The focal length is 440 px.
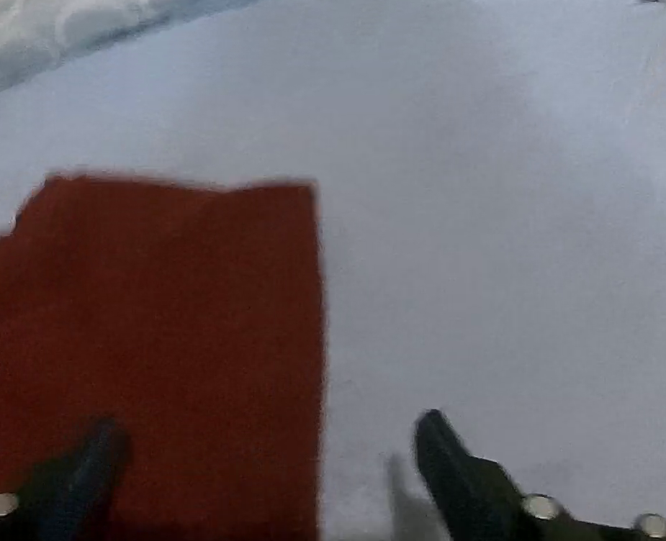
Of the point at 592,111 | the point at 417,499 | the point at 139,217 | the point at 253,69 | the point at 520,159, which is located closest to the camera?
the point at 417,499

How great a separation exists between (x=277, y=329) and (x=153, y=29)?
400 mm

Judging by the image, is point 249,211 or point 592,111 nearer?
point 249,211

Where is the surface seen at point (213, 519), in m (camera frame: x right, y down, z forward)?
(-0.034, 0.075, 0.115)

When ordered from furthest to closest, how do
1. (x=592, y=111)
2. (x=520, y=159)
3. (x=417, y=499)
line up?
(x=592, y=111) > (x=520, y=159) > (x=417, y=499)

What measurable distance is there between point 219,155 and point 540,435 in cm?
21.4

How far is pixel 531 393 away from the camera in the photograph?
15.2 centimetres

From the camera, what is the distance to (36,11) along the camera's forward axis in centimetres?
34.0

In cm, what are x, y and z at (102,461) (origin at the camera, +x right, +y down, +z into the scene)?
(-5.3, 4.4, 8.6)

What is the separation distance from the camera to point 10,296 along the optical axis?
0.177 m

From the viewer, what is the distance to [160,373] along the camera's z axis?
150mm

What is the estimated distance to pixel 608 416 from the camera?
5.65 inches

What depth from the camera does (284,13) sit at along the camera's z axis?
36.5cm

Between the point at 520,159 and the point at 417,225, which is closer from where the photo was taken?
the point at 417,225

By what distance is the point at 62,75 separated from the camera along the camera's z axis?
1.184ft

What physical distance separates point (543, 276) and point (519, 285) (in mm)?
14

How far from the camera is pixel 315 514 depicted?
0.121 meters

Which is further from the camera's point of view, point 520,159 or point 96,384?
point 520,159

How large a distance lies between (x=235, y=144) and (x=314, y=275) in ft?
0.377

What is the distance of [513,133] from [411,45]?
12.1 centimetres

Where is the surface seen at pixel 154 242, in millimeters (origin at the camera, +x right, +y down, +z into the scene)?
(-81, -13, 191)

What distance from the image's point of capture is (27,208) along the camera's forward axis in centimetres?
21.3

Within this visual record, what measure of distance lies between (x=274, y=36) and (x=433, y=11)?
147 millimetres
